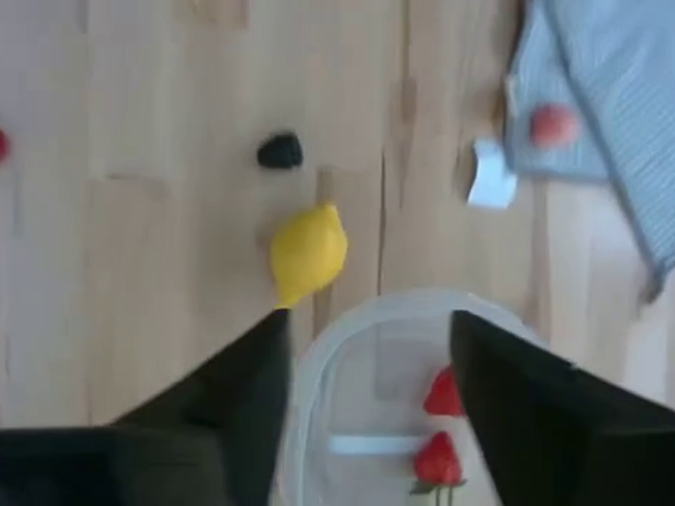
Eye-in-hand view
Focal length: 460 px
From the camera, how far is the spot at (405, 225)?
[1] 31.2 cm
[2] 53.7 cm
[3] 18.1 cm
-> [1] 31.2 cm
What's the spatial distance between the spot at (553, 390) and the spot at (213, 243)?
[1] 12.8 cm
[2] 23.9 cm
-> [2] 23.9 cm
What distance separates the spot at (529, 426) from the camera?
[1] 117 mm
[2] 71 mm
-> [2] 71 mm
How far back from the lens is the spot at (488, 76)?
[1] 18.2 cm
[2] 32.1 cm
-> [2] 32.1 cm
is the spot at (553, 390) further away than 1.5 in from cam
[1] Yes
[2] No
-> [1] Yes
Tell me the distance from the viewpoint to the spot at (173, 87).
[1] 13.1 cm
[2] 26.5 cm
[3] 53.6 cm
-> [2] 26.5 cm
